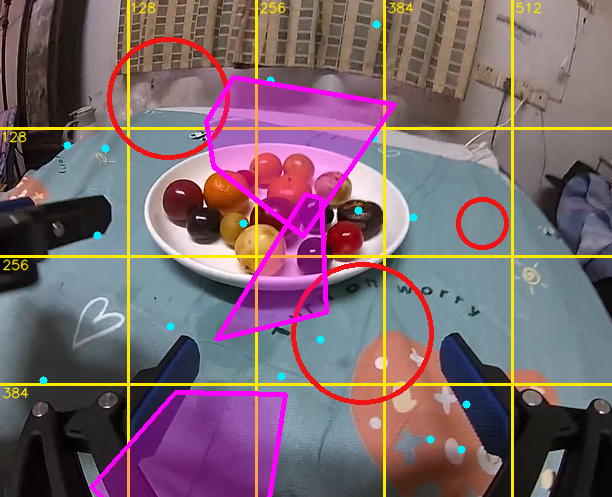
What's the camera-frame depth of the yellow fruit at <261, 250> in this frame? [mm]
197 mm.
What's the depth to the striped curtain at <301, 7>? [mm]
707 mm.
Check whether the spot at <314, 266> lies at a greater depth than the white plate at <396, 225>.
No.
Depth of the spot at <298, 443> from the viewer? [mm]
129 mm.
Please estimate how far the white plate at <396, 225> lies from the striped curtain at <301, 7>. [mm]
891 mm.
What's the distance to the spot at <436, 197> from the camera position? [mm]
352 mm.
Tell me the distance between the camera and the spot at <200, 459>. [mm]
115 mm.
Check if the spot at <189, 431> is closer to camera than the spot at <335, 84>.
Yes.
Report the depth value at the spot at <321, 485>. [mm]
110 mm.
